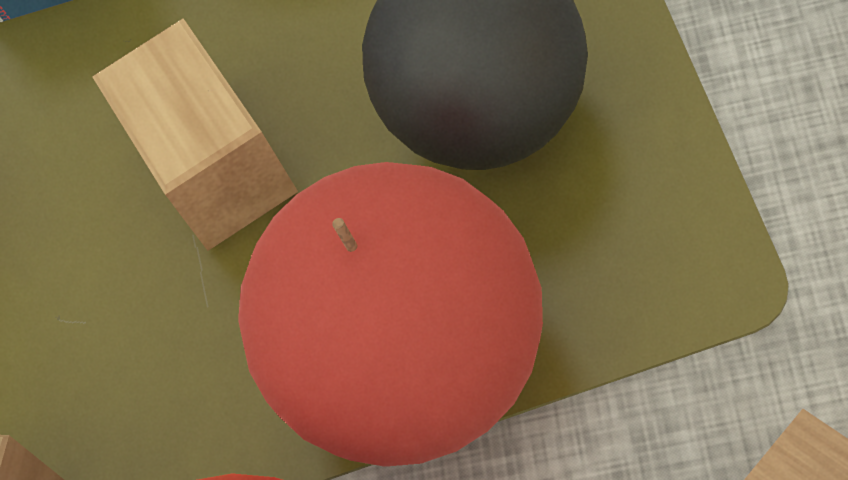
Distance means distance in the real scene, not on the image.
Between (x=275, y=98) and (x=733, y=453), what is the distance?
165mm

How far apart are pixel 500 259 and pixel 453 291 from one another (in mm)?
16

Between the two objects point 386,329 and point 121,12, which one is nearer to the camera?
point 386,329

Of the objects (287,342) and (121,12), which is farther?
(121,12)

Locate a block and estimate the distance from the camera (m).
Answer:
(195, 135), 0.400 m

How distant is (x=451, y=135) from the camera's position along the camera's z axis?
378 millimetres

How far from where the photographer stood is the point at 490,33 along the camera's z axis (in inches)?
14.47

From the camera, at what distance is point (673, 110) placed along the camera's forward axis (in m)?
0.407

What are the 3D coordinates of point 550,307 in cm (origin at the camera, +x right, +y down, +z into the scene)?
(3.1, 1.7, 38.8)

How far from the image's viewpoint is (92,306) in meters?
0.422

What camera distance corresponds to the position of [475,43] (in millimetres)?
367

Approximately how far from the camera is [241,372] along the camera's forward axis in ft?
1.316

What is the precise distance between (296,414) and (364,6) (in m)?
0.150

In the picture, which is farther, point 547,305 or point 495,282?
point 547,305

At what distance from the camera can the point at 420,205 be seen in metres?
0.339

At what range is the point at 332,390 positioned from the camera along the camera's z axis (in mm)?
332

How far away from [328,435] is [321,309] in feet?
0.099

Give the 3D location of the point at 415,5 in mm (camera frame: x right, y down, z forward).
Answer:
(-2, -56, 373)
